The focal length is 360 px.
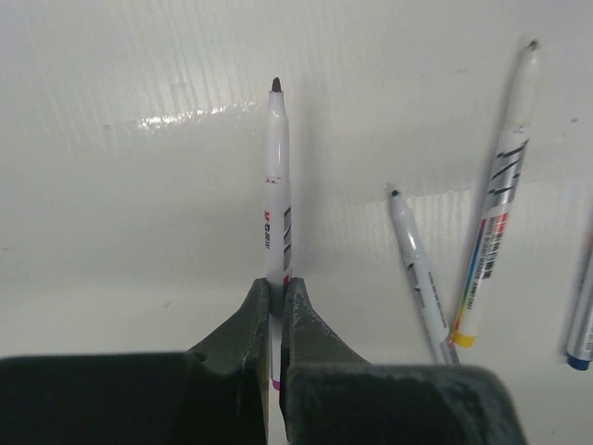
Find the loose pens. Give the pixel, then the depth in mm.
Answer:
(419, 278), 161 mm

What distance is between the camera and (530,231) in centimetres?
15.4

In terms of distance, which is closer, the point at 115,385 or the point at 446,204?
the point at 115,385

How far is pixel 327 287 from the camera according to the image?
0.555ft

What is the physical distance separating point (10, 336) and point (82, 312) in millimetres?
48

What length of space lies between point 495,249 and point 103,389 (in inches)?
6.09

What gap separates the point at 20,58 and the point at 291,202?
120mm

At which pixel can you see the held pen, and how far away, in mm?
[275, 176], 120 mm

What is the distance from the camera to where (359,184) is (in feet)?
0.493

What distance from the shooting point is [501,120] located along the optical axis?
138 millimetres

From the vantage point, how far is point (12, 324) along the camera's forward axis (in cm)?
18.8

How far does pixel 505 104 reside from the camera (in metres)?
0.136

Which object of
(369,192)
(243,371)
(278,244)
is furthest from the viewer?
(369,192)

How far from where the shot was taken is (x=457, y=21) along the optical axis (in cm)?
12.7

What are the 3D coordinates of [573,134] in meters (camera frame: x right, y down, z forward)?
(0.106, -0.035, 0.139)

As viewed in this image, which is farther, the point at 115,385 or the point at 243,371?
the point at 243,371

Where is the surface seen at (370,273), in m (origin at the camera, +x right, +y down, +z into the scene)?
(0.032, 0.022, 0.165)

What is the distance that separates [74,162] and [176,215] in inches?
1.90

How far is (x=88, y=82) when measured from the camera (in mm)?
141
